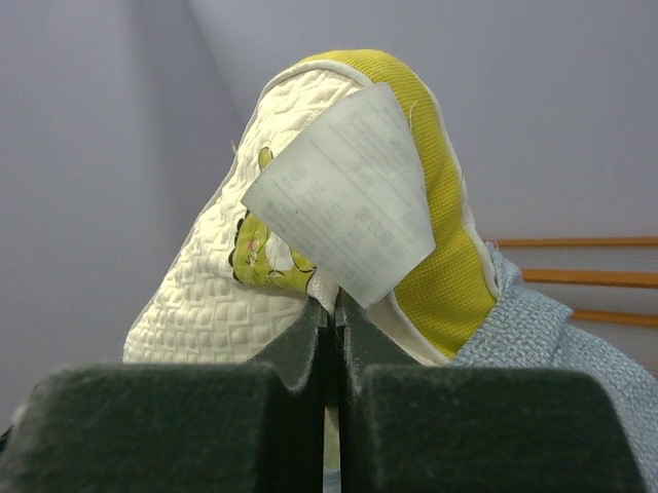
Q: Assess if the pillow at pixel 206,298 is at a larger distance from the camera than the white tag at pixel 344,205. Format: JSON
A: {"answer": true}
Q: I'd like to know which is nearer the camera: the spot at 231,59 or the spot at 620,145. Format: JSON
A: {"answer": "spot at 620,145"}
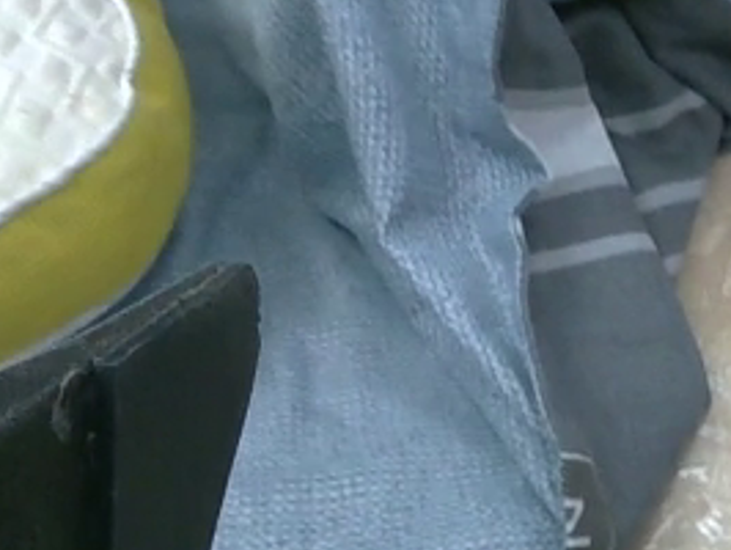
Q: Assess if the spot at 196,290 is at a larger distance from the camera than the spot at 498,389. Format: JSON
A: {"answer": false}
